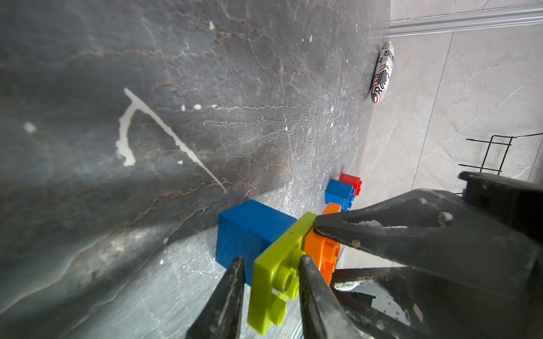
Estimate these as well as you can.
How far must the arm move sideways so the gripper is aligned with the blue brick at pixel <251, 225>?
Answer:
Approximately 1.1 centimeters left.
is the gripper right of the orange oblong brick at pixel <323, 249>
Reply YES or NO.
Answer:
NO
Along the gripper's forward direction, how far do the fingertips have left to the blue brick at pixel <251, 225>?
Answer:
1.9 centimeters ahead.
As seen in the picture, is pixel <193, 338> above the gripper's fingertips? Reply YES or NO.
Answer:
NO.
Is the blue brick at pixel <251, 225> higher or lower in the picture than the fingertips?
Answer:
In the picture, the blue brick at pixel <251, 225> appears higher than the fingertips.
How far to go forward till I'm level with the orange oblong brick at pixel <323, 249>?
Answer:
I'd say 1.1 centimeters.
